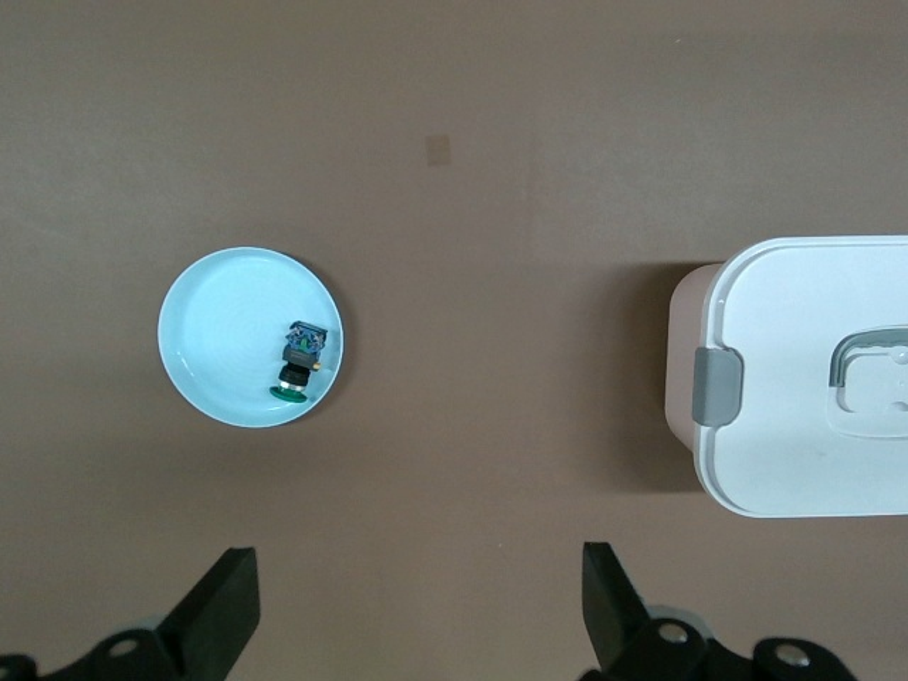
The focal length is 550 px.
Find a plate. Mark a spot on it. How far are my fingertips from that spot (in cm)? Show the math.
Where the fingertips would meet: pixel (424, 554), depth ≈ 16.4 cm
Plate: pixel (231, 308), depth ≈ 56.5 cm
Ahead = object depth - fingertip depth = 56.5 - 16.4 = 40.1 cm
Right of the fingertips ≈ -22.4 cm
Down from the fingertips ≈ -10.2 cm
Straight-line distance = √(ahead² + right² + down²) = √(40.1² + (-22.4)² + (-10.2)²) = 47.1 cm
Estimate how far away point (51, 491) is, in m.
0.590
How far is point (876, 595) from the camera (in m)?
0.654
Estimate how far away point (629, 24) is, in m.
0.542
